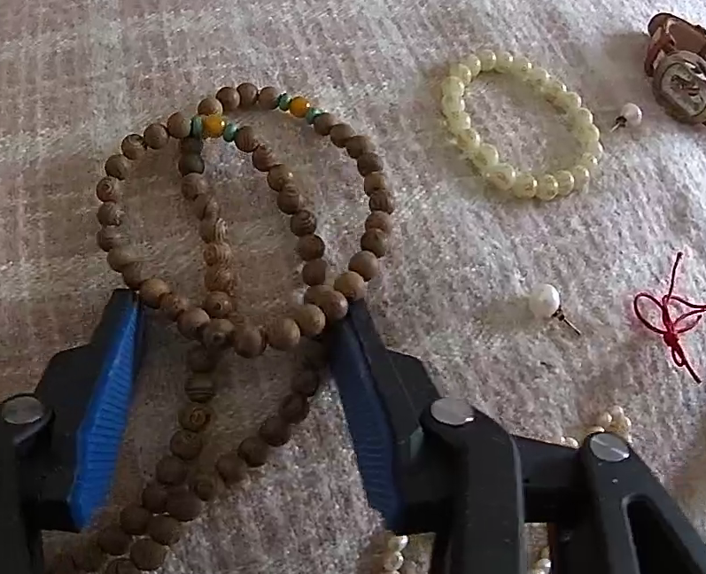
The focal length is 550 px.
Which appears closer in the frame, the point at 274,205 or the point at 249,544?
the point at 249,544

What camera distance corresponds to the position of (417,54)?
0.171 metres

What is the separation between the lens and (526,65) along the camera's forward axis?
178 mm

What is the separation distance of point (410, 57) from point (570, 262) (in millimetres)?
84

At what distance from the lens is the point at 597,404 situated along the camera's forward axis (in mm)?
136

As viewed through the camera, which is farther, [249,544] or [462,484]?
[249,544]

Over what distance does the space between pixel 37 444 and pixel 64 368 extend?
0.74 inches

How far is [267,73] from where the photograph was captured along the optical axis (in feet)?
0.498

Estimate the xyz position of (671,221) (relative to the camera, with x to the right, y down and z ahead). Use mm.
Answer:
(115, -16, 171)

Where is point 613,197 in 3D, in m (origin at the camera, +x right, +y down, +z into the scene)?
(0.088, -0.024, 0.166)

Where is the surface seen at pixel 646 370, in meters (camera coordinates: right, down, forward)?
(0.087, 0.028, 0.144)

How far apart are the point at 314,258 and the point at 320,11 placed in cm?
9.5

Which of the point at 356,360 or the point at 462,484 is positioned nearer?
the point at 462,484

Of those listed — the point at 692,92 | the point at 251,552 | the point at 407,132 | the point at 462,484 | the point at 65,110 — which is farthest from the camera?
the point at 692,92

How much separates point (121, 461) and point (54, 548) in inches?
0.98

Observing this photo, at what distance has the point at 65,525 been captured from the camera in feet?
0.211

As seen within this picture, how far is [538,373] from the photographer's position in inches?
5.30

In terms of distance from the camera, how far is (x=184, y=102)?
14.0cm

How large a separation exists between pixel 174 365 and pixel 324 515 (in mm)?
46

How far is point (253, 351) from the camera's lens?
0.376 feet

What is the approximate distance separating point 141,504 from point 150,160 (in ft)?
0.278

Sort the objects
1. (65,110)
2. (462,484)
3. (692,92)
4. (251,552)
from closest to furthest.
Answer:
1. (462,484)
2. (251,552)
3. (65,110)
4. (692,92)

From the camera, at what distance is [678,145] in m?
0.189
